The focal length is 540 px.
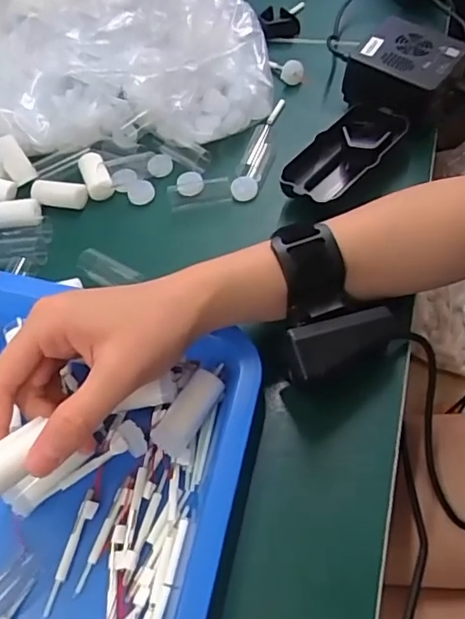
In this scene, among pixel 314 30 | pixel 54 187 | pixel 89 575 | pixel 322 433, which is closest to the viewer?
pixel 89 575

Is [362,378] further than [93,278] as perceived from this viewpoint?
No

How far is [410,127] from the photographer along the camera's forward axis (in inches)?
16.31

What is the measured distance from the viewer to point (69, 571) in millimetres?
288

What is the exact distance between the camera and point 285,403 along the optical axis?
1.074ft

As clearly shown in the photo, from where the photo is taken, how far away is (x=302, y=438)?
0.318 meters

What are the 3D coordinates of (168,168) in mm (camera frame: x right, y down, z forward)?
(-54, -119, 453)

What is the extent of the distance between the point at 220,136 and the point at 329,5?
8.51 inches

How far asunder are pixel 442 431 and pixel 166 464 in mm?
241

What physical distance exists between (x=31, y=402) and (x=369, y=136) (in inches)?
12.47

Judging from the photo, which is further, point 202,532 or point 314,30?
point 314,30

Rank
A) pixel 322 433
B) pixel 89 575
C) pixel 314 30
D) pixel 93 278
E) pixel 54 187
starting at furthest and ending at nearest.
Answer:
pixel 314 30 → pixel 54 187 → pixel 93 278 → pixel 322 433 → pixel 89 575

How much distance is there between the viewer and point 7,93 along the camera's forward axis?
48.7cm

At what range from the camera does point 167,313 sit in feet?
0.898

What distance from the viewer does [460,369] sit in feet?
3.410

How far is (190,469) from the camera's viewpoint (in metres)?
0.313

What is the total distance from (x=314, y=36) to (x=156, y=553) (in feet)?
1.597

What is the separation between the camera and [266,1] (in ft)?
1.789

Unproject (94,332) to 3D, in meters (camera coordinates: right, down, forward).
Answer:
(-0.067, 0.011, 0.268)

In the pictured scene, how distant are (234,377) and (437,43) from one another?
0.321 m

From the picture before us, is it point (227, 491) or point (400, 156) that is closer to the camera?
point (227, 491)

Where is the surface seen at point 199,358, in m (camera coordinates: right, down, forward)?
(-0.020, 0.030, 0.336)
